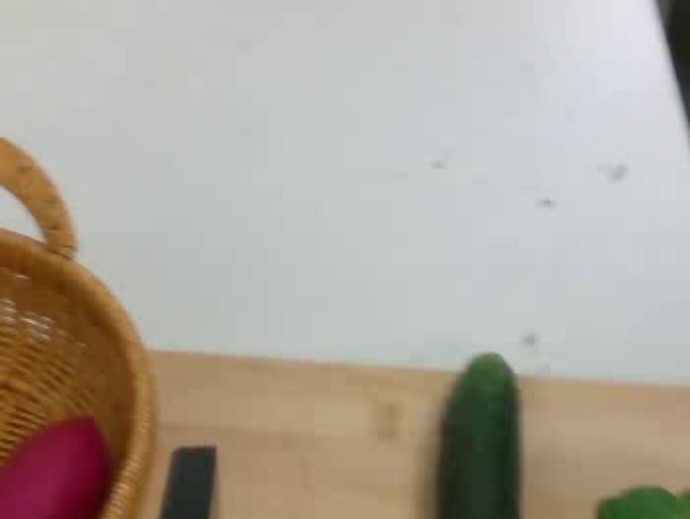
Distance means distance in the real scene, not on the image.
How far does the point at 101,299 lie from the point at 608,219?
290mm

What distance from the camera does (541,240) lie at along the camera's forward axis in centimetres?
66.8

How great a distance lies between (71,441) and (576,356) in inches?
10.14

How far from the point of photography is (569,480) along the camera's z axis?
1.834ft

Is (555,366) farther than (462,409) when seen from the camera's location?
Yes

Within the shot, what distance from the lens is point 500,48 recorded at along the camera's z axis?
2.562 feet

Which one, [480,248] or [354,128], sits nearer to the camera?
[480,248]

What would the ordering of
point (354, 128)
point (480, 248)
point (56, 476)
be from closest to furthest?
point (56, 476)
point (480, 248)
point (354, 128)

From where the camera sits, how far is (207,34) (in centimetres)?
81.3

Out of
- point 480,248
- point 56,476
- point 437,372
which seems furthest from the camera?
point 480,248

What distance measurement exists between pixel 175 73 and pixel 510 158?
23.0 cm

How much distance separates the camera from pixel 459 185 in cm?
70.1

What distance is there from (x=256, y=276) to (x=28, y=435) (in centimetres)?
15.4

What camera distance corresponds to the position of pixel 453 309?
2.098 ft

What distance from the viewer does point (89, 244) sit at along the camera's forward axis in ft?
2.264

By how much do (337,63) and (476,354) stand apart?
0.825ft

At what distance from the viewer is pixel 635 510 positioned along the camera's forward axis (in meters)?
0.489

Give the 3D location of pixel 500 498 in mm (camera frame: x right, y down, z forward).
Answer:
(68, 105, 522)

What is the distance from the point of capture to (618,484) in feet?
1.824

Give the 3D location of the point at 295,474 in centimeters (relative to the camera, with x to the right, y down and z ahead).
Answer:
(-2.4, 10.5, 57.4)

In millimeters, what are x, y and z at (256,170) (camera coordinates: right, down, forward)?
(-54, -54, 722)

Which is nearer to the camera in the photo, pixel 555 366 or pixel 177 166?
pixel 555 366

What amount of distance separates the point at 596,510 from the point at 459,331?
12.6 centimetres
